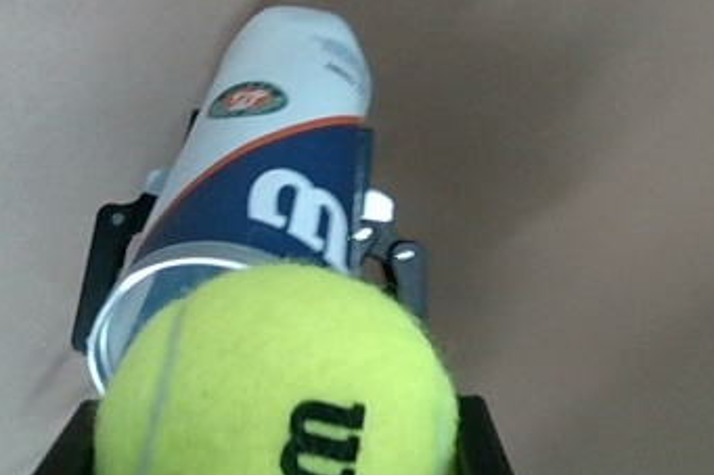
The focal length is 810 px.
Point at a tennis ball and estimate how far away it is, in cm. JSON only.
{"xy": [277, 425], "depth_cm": 12.0}
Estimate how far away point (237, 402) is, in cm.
12.1
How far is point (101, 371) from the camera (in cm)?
21.2
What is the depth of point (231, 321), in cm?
12.8
